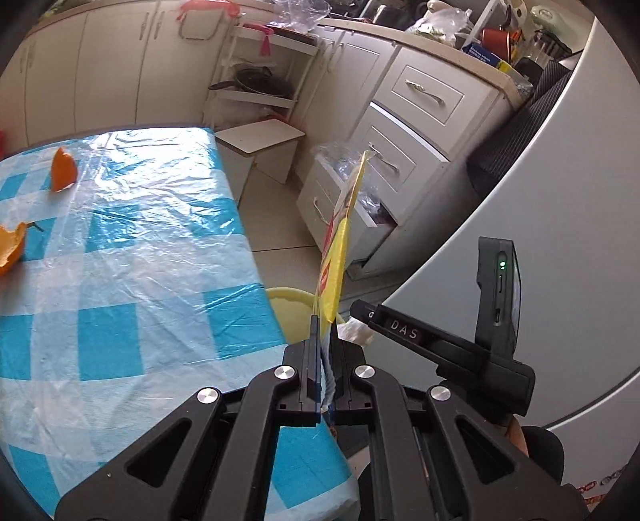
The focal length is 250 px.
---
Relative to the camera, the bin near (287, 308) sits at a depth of 43.6 cm.
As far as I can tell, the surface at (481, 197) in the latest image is 47.8 cm from the camera.
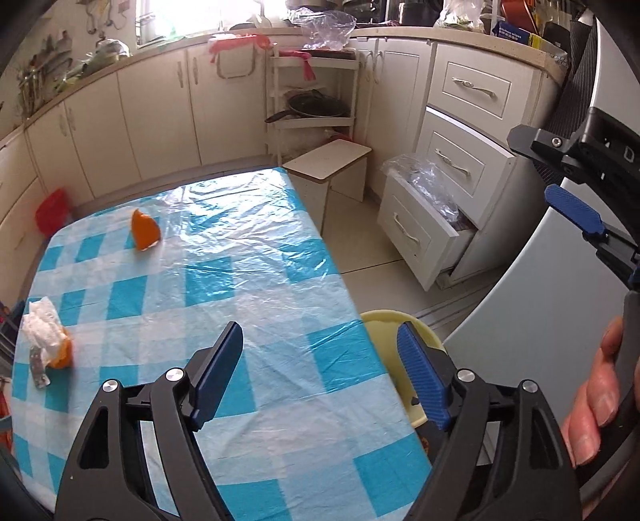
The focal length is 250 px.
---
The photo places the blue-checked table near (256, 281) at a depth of 24.3 cm.
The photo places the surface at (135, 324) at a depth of 19.6 cm.
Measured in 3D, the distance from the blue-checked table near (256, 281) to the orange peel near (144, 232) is 17.5 cm.
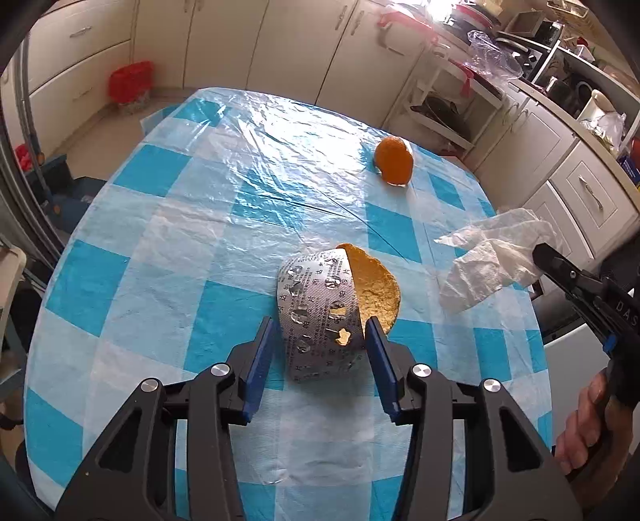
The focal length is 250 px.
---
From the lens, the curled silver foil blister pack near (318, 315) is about 12.2 cm away.
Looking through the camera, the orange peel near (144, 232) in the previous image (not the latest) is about 26.4 cm away.
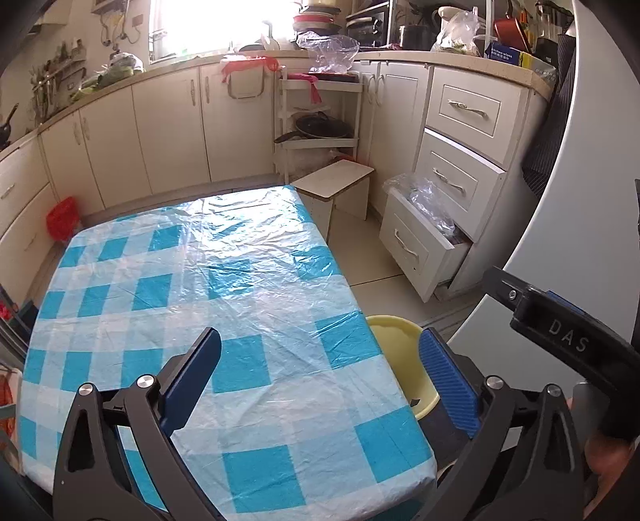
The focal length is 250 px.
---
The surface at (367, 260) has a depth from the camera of 94.1 cm.
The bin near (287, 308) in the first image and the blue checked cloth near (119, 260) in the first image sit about 31.2 cm from each other.
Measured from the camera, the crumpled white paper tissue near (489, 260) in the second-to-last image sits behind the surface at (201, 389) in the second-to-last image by 8.3 cm.
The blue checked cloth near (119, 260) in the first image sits 15.7 cm from the camera.
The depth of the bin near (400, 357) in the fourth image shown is 49.1 cm.
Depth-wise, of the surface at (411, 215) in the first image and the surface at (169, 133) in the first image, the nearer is the surface at (169, 133) in the first image.
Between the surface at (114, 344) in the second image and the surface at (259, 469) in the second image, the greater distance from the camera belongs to the surface at (114, 344) in the second image.
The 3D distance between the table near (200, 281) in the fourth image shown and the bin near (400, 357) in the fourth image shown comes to 42.9 cm.
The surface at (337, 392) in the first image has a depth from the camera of 7.5 cm.
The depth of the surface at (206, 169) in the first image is 26.7 cm.
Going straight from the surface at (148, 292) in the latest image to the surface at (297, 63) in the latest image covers 119.1 cm.
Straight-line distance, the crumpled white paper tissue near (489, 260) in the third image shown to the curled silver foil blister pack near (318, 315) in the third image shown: 12.8 cm.
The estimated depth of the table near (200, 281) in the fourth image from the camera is 28.0 cm.
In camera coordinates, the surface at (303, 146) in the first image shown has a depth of 94.7 cm.
